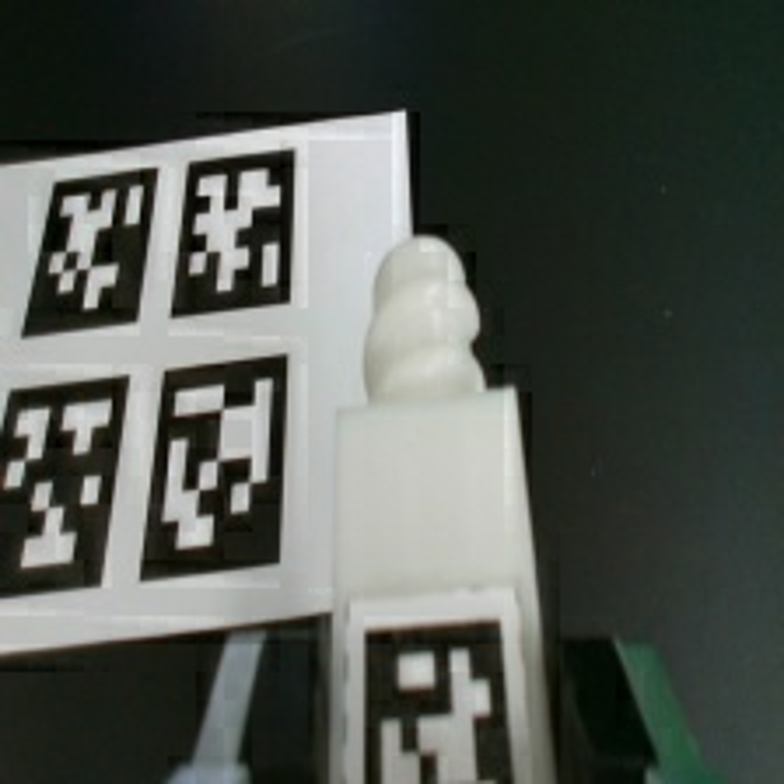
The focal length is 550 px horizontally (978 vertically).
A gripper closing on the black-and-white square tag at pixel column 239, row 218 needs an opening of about 0.046 metres.
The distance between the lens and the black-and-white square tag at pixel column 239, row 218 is 0.232 metres.
